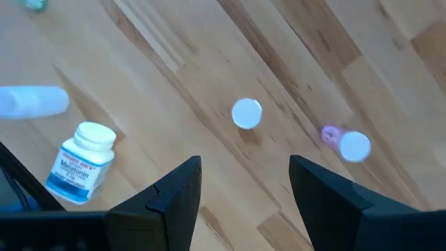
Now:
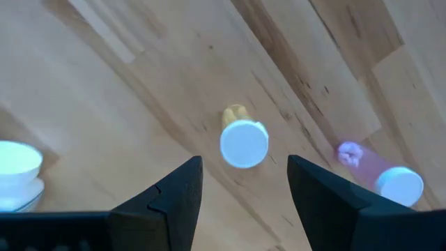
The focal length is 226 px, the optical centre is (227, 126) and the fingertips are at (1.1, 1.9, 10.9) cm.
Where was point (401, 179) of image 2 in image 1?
[354, 138]
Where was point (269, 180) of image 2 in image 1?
[271, 155]
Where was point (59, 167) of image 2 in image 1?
[125, 143]
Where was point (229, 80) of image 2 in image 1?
[240, 82]
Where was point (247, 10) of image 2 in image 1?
[250, 35]
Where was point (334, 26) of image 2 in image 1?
[310, 44]
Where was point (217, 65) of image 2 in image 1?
[232, 72]
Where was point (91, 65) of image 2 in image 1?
[151, 73]
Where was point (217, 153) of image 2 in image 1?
[232, 133]
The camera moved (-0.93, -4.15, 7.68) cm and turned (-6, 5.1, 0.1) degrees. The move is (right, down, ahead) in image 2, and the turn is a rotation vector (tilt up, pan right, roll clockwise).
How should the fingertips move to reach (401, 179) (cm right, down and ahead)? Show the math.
In image 1: (354, 138)
Lens distortion: small
Without the rotation = (354, 138) rotated by (6, -5.1, -0.1) degrees = (329, 114)
Disparity in x = 329 − 401 = -72 px
Pixels from centre = 329 − 227 = 102 px
Depth = (focal length × move right − pixels from centre × move ahead) ÷ disparity = (226 × (-0.93) − 102 × 7.68) ÷ (-72) = (-210.18 − 783.36) ÷ (-72) = -993.54 ÷ (-72) = 13.8 cm
Right of the camera ≈ 10.8 cm
Down from the camera ≈ 3.3 cm
From the fingertips = (right, down, depth) − fingertips = (10.8, 3.3, 13.8) − (1.1, 1.9, 10.9) = (9.7, 1.4, 2.9) cm
Would closing now pinch that exact spot? no
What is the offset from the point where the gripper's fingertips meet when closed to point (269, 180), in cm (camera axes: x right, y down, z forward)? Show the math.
In image 1: (271, 155)
Lens distortion: small
Without the rotation = (271, 155) rotated by (6, -5.1, -0.1) degrees = (250, 131)
Disparity in y = 131 − 180 = -49 px
Pixels from centre = 131 − 126 = 5 px
Depth = (focal length × move down − pixels from centre × move ahead) ÷ disparity = (226 × (-4.15) − 5 × 7.68) ÷ (-49) = (-937.9 − 38.4) ÷ (-49) = -976.3 ÷ (-49) = 19.9 cm
Right of the camera = (x − centre x) × depth ÷ focal length = (269 − 227) × 19.9 ÷ 226 = 3.7 cm
Down from the camera = (y − centre y) × depth ÷ focal length = (180 − 126) × 19.9 ÷ 226 = 4.8 cm
From the fingertips = (right, down, depth) − fingertips = (3.7, 4.8, 19.9) − (1.1, 1.9, 10.9) = (2.6, 2.9, 9.0) cm
Would closing now pinch that exact spot? no
